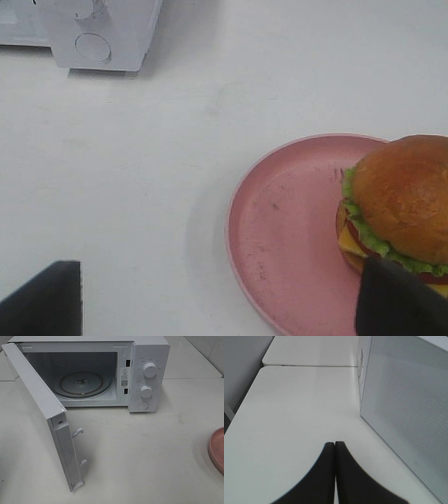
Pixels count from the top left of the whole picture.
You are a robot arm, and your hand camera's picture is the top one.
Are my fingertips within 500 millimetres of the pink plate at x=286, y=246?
Yes

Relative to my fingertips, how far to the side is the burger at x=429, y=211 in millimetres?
It comes to 133 millimetres to the right.

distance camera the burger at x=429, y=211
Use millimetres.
Roughly 295 millimetres.

